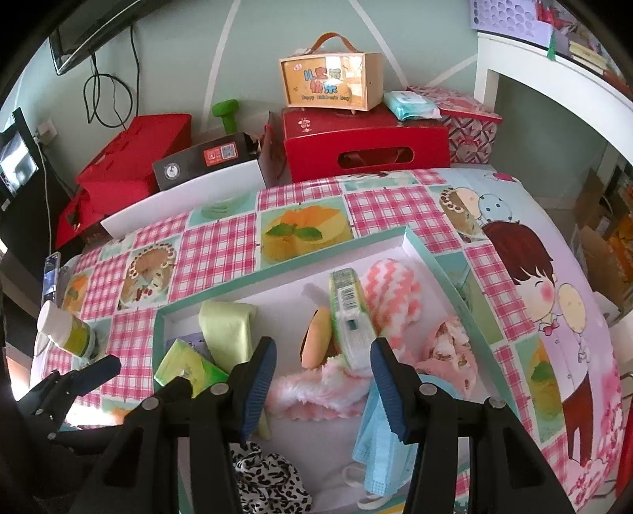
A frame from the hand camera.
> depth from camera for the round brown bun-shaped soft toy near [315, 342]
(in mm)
167 millimeters
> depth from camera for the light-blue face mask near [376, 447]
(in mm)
127 millimeters
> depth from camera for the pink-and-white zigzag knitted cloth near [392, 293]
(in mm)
186 millimeters
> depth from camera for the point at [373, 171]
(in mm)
415 millimeters
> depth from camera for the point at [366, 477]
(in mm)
125 millimeters
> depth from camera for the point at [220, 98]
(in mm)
467 millimeters
